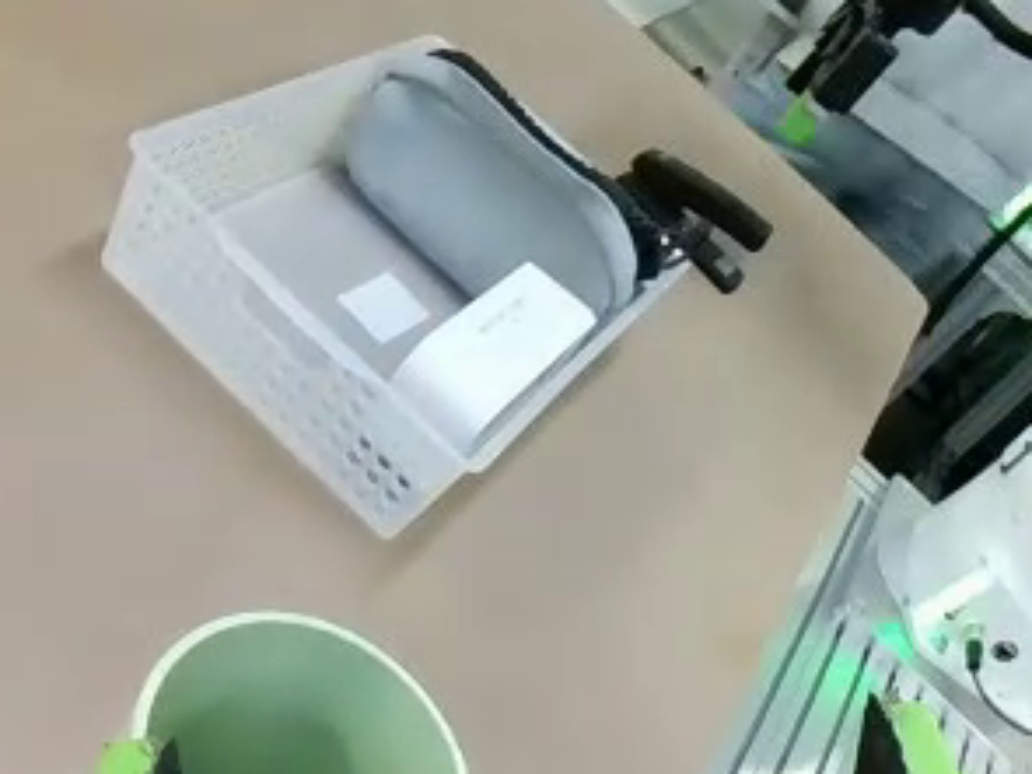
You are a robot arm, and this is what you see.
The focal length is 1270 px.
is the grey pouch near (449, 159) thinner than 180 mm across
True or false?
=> true
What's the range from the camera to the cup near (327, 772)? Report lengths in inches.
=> approx. 13.4 in
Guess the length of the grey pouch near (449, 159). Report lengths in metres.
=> approx. 0.184 m
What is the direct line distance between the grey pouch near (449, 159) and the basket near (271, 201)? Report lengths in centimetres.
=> approx. 10.2 cm
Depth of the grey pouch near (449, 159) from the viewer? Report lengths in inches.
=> approx. 27.7 in
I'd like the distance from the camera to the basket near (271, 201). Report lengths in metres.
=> approx. 0.698 m
